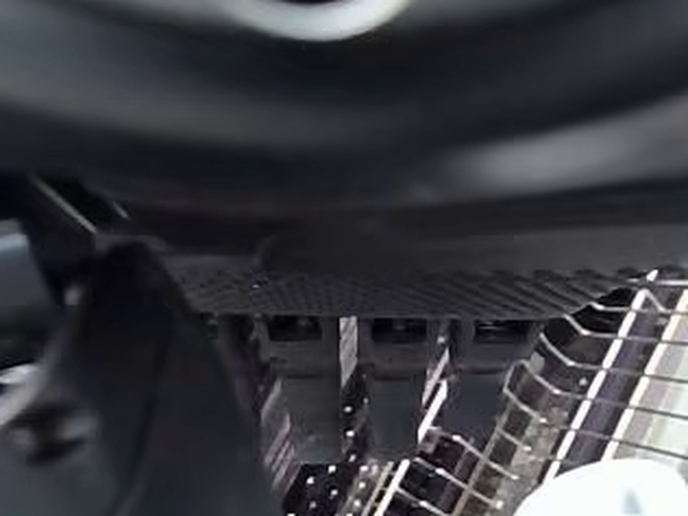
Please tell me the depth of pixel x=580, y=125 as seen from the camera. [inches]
around 2.1 in
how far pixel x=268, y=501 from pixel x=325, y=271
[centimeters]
around 2.7 cm
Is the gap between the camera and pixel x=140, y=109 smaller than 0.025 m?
no
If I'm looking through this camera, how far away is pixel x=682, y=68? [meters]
around 0.051 m
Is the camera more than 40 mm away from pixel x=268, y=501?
yes
